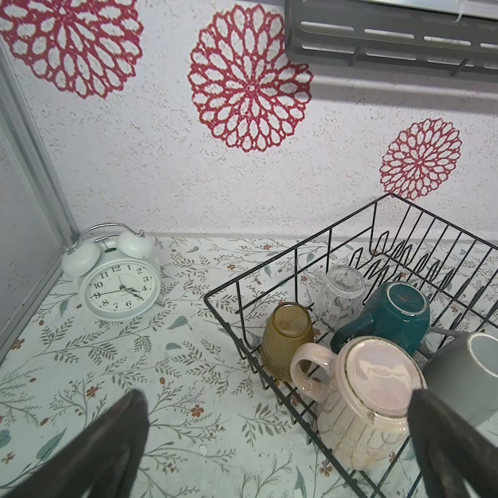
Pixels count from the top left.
Q1. Were the teal mug @ (395, 315) swapped with the white alarm clock @ (110, 265), would the teal mug @ (395, 315) move toward the left side of the frame?
A1. yes

Q2. If I want to set a napkin beside the teal mug @ (395, 315) on the side away from the white alarm clock @ (110, 265), which side of the teal mug @ (395, 315) is that in the image, right or left?
A2. right

